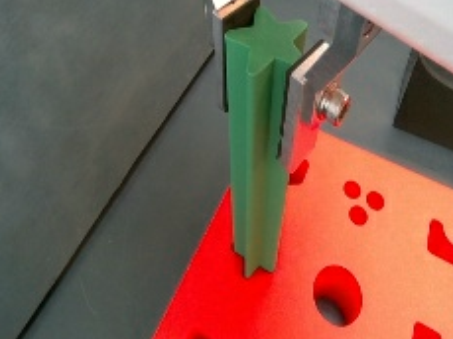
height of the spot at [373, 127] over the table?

approximately 0.0 cm

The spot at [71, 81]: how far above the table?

approximately 7.4 cm

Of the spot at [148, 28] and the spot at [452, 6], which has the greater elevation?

the spot at [452, 6]

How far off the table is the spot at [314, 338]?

approximately 5.0 cm

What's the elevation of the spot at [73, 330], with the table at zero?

approximately 0.0 cm

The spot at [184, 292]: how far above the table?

approximately 5.0 cm

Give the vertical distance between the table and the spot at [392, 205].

approximately 5.0 cm

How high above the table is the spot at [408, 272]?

approximately 5.0 cm

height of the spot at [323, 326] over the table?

approximately 5.0 cm

